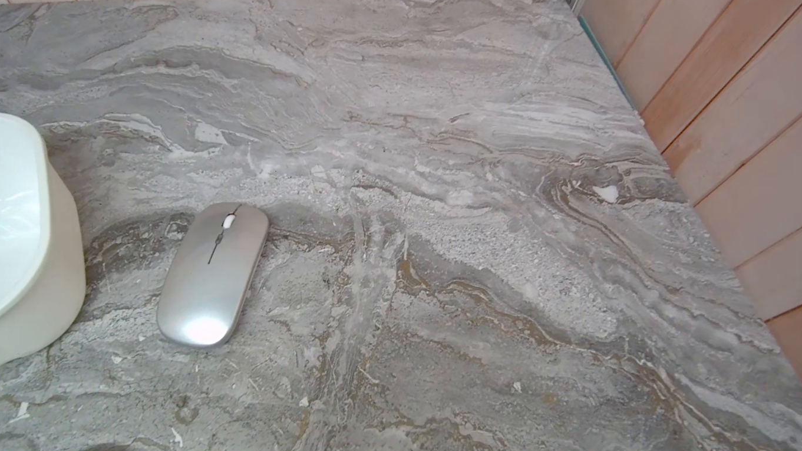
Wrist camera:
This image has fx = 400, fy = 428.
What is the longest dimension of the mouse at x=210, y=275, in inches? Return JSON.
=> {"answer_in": 4.3}
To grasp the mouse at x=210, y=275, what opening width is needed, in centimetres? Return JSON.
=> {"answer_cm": 5.7}
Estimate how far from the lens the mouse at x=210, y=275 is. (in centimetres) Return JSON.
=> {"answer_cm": 27.7}
